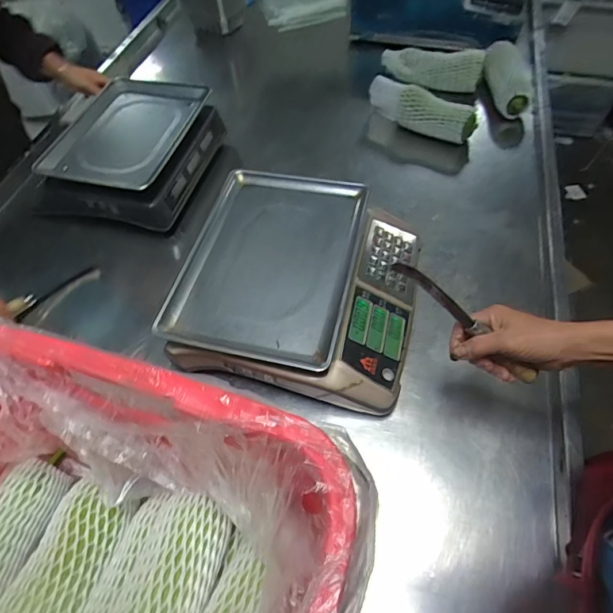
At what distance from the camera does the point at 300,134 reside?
1.353m

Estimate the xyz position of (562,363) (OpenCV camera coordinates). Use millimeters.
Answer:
(268, 60, 450)

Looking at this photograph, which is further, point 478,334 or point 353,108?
point 353,108

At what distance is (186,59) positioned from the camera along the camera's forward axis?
1.257m

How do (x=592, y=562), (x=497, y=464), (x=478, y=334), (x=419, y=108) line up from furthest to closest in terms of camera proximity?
(x=419, y=108), (x=497, y=464), (x=478, y=334), (x=592, y=562)

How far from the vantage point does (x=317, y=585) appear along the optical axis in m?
0.259

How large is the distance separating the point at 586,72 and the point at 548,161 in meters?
1.234

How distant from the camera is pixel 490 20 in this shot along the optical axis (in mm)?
1059

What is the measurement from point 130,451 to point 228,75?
3.808 feet

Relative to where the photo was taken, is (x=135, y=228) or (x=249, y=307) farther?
(x=135, y=228)

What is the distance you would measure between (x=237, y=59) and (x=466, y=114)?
67.4 centimetres

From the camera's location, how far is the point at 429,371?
0.640 metres

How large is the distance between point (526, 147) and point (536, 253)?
324 millimetres

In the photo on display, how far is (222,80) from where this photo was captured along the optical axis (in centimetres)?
125.7

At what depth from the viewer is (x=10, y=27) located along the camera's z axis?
87.4 cm

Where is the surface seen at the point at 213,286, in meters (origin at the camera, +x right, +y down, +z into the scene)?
(-0.134, -0.029, 0.617)

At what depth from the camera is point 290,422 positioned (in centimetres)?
31.0

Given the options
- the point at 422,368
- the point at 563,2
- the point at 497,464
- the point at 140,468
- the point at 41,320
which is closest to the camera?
the point at 140,468

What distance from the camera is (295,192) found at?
704 millimetres

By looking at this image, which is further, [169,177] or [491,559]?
[169,177]

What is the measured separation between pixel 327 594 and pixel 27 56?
1115 mm

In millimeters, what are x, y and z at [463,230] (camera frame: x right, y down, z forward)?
(290, -141, 796)

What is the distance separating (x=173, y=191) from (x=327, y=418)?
499 mm
